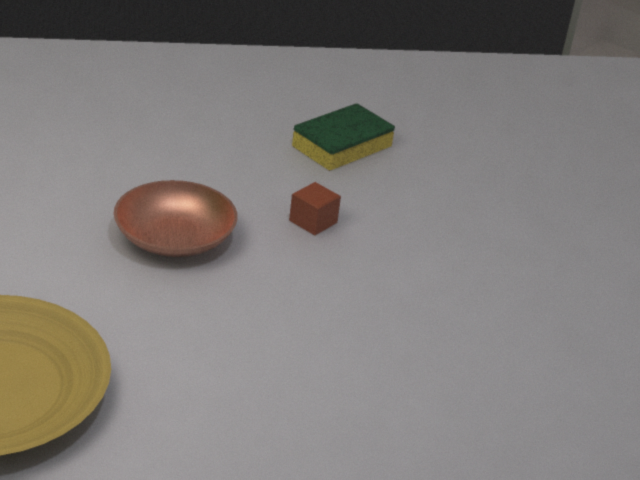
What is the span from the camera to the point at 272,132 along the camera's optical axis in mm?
1264

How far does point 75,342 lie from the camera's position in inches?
36.78

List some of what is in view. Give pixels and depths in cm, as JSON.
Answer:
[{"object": "bowl", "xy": [175, 217], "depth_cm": 110.8}, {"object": "sponge", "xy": [343, 136], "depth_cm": 122.1}]

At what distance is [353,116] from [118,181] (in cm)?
26.4

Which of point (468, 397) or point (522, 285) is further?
point (522, 285)

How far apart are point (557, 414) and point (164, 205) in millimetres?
413

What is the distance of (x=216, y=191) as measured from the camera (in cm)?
111.0

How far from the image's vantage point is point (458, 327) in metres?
1.02

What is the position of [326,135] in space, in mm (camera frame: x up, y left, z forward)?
(107, -7, 1219)

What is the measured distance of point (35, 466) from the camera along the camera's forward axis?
0.84 meters

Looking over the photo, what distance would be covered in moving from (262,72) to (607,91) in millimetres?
417

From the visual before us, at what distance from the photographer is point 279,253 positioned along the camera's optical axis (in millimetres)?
1085

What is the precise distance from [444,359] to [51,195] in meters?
0.41

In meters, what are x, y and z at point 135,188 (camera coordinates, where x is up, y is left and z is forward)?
(0.048, 0.171, 1.100)

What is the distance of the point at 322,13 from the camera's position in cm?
338.9

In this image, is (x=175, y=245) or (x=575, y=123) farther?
(x=575, y=123)

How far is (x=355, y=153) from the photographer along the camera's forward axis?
48.21 inches

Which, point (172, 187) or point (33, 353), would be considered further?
point (172, 187)
